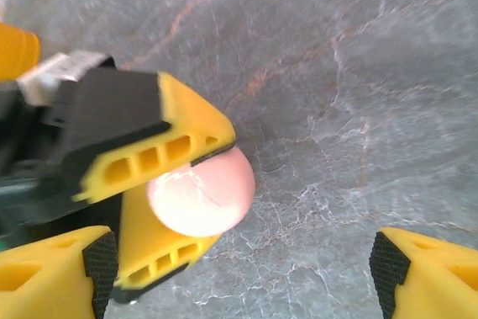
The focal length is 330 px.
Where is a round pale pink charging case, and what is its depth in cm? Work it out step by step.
Location: (202, 199)
Edge pixels: (156, 215), (253, 180)
Size in pixels = √((253 − 156)² + (215 − 180)²) = 103 px
Real size ≈ 4.7 cm
Distance from the camera = focal length × real size ÷ size in pixels = 330 × 4.7 ÷ 103 = 15.1 cm
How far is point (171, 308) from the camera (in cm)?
24.5
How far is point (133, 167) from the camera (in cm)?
11.7
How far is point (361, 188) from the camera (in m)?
0.185
